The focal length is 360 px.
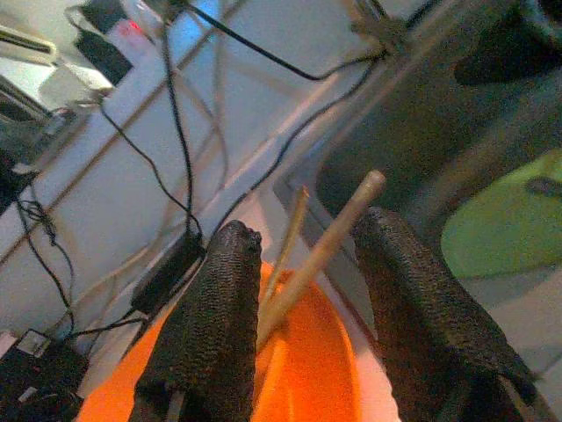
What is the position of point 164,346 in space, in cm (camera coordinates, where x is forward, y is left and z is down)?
(6.3, 2.1, 2.4)

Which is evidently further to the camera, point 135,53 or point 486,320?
point 135,53

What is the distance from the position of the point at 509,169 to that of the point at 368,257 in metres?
0.438

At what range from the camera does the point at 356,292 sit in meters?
0.226

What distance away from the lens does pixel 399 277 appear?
0.237ft

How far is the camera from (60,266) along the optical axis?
1.748ft

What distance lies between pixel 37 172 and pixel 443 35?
1.820 ft

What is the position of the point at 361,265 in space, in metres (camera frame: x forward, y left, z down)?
(0.098, -0.021, 0.014)

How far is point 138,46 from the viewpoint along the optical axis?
0.490m

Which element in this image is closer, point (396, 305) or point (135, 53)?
point (396, 305)

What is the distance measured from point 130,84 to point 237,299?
0.468 m

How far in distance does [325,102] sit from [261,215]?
198 millimetres

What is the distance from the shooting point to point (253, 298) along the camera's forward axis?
0.269 ft

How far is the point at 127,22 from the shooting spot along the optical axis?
18.69 inches

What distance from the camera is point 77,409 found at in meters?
0.403

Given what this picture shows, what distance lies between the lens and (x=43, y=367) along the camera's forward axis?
0.499 meters

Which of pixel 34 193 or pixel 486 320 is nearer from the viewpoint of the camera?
pixel 486 320

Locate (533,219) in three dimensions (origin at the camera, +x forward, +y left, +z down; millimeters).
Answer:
(341, -242, 5)

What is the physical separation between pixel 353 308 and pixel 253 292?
0.148 metres

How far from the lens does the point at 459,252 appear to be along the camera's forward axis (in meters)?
0.377

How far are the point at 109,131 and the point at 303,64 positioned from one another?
28.2 centimetres
